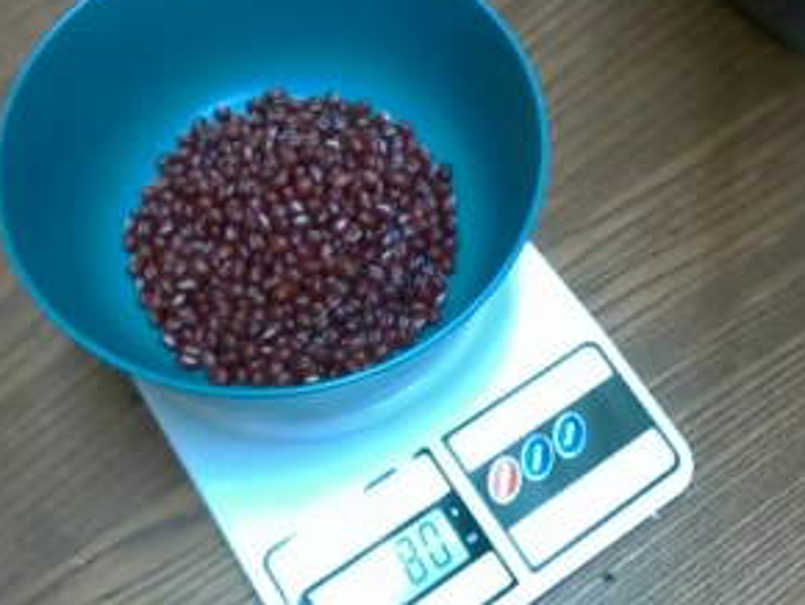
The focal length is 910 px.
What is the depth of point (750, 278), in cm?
36.8
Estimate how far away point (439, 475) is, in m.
0.31
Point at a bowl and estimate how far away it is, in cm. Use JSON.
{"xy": [309, 12], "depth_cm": 32.8}
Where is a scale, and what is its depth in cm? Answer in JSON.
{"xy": [414, 492], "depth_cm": 31.0}
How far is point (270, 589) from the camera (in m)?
0.30
